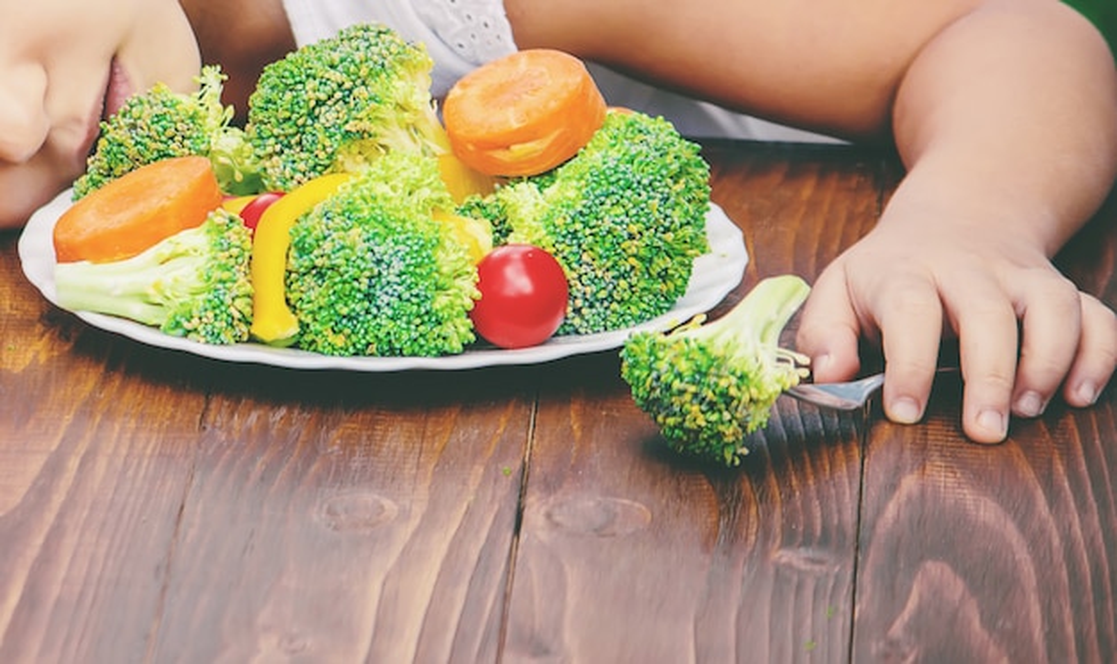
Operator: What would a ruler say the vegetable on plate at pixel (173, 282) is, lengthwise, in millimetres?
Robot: About 51 millimeters
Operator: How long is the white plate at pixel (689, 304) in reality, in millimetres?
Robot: About 191 millimeters
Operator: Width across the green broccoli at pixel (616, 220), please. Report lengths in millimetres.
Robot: About 53 millimeters
